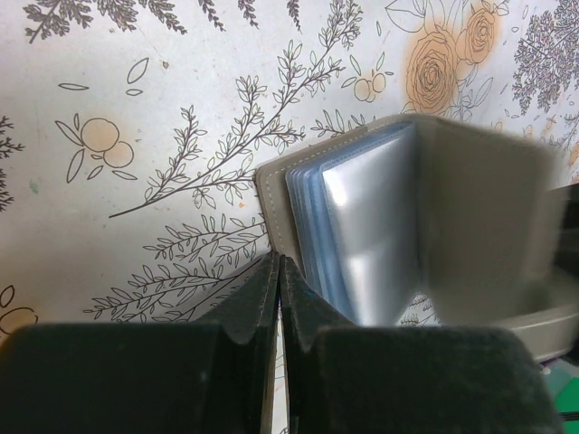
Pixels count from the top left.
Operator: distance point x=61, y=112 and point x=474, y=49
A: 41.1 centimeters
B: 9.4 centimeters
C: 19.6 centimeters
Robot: C
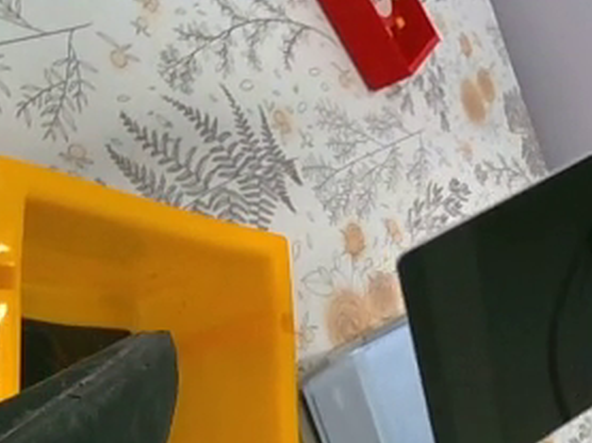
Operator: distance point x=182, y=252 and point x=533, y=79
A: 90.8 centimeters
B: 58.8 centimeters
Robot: B
